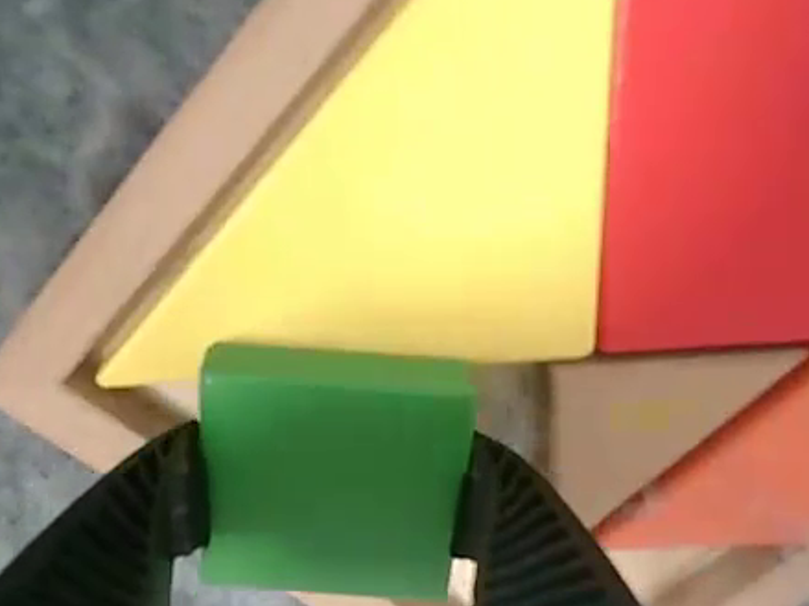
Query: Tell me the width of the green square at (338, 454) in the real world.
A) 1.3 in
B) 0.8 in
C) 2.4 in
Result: A
